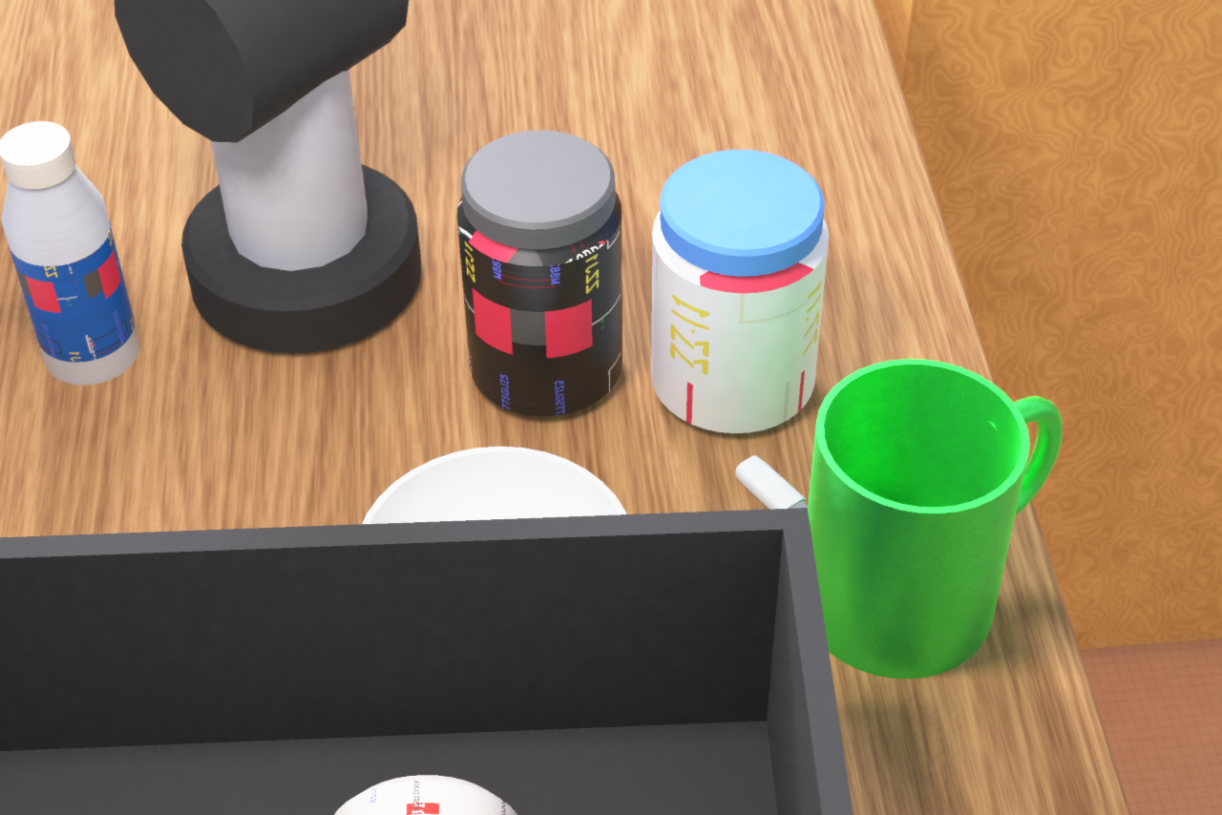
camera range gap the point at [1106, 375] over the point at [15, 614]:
89.0 cm
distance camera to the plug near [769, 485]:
84.8 cm
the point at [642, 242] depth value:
97.5 cm
